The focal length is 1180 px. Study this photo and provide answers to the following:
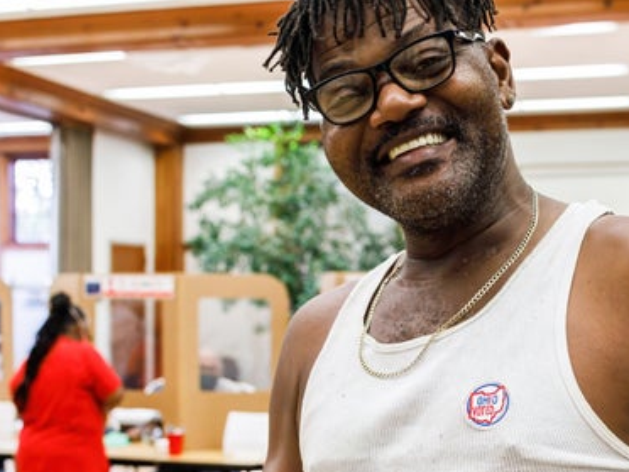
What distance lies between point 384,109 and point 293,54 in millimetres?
141

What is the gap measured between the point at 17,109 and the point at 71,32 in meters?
2.82

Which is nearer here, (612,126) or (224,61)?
(224,61)

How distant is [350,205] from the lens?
1084cm

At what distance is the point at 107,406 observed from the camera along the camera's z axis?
17.8ft

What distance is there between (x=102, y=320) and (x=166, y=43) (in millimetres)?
1950

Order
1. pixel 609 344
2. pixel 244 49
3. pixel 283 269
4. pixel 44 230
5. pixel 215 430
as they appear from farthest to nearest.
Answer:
pixel 44 230, pixel 283 269, pixel 244 49, pixel 215 430, pixel 609 344

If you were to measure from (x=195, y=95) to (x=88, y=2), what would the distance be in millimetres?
3452

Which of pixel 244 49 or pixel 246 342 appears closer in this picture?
pixel 246 342

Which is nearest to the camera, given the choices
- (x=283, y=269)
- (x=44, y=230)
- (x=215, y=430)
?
(x=215, y=430)

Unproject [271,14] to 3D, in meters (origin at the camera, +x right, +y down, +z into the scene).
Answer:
(-0.27, -1.39, 7.49)

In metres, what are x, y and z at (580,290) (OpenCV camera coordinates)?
(0.19, 0.04, 0.85)

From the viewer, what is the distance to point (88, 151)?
11690 mm

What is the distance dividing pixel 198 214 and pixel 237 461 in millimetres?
7449

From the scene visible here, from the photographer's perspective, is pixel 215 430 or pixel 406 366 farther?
pixel 215 430

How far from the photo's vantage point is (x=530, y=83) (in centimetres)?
1019

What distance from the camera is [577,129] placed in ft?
39.2

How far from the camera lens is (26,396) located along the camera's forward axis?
17.5 feet

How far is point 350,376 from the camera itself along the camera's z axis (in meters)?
0.93

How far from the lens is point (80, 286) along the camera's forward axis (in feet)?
21.5

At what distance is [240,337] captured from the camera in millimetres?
6301

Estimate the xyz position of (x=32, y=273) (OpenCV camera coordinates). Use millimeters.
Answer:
(-3083, 410, 12926)

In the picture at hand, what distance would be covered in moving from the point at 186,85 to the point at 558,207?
31.8 feet
